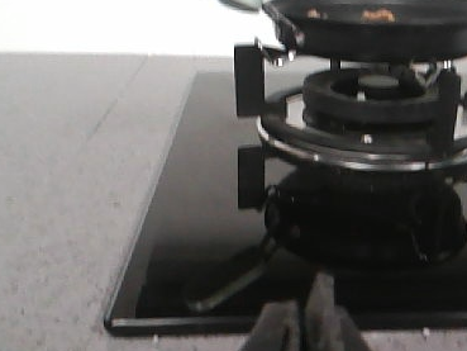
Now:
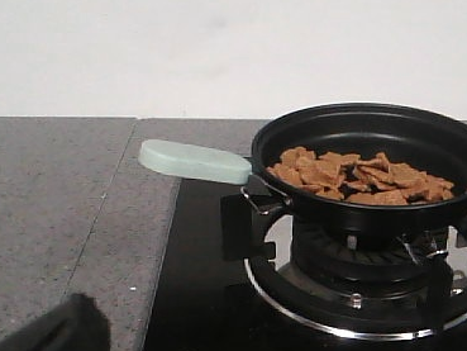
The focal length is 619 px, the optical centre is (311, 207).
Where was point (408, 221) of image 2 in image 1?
[416, 42]
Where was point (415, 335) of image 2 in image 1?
[425, 165]
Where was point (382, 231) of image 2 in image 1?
[391, 56]
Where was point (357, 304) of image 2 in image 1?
[367, 140]
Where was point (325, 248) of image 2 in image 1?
[335, 95]
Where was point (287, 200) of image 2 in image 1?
[298, 36]
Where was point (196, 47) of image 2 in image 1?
out of view
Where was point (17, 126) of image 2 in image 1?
[33, 57]
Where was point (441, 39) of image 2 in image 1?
out of view
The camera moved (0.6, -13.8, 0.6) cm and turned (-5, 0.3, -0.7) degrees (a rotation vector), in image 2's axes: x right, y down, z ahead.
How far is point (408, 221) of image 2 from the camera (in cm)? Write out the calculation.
In image 1: (416, 42)
Lens distortion: small
Without the rotation = (416, 42) rotated by (5, -0.3, 0.7) degrees = (418, -16)
Parallax in y = -16 - 221 = -237 px
Pixels from centre = -16 - 207 = -223 px
Depth = (focal length × move down - pixels from centre × move ahead) / parallax = (619 × (-13.8) - (-223) × 0.6) / (-237) = (-8542.2 - (-133.8)) / (-237) = -8408.4 / (-237) = 35.5 cm
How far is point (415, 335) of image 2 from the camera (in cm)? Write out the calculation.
In image 1: (425, 165)
Lens distortion: small
Without the rotation = (425, 165) rotated by (5, -0.3, 0.7) degrees = (424, 112)
Parallax in y = 112 - 335 = -223 px
Pixels from centre = 112 - 207 = -95 px
Depth = (focal length × move down - pixels from centre × move ahead) / parallax = (619 × (-13.8) - (-95) × 0.6) / (-223) = (-8542.2 - (-57)) / (-223) = -8485.2 / (-223) = 38.1 cm
